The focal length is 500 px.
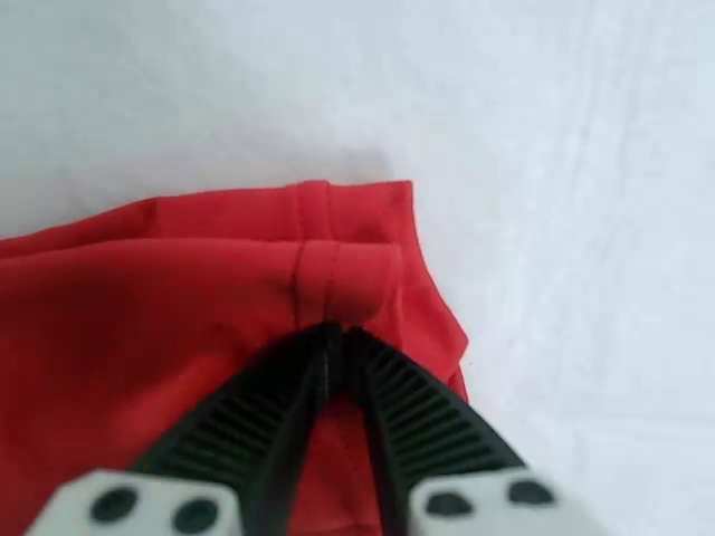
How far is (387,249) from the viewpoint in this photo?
0.12m

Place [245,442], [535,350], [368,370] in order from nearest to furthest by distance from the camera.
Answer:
[245,442] < [368,370] < [535,350]

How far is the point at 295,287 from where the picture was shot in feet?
0.39

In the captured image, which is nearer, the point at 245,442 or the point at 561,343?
the point at 245,442

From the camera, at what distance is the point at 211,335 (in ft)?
0.41

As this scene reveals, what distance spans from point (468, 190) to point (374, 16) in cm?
4.2

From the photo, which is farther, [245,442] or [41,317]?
[41,317]

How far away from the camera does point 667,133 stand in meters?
0.11

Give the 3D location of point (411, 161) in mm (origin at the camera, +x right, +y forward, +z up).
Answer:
(10, 114, 24)

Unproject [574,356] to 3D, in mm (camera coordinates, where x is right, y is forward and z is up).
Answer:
(54, 132, -23)

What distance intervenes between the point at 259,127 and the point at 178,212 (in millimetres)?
28

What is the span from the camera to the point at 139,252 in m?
0.11

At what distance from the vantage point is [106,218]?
11.9 centimetres

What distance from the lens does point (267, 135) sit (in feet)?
0.37

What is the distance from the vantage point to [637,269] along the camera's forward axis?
12.2cm

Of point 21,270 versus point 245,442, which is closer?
point 245,442

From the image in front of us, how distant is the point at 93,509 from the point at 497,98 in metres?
0.10

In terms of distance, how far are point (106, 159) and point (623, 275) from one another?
12.6 centimetres

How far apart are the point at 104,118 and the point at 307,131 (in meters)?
0.05

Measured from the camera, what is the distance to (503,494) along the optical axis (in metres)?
0.07

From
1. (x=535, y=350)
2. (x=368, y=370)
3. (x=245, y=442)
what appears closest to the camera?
(x=245, y=442)

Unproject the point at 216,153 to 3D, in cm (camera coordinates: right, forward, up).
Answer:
(-3.5, 11.6, 2.6)

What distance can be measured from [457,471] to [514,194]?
0.06 meters
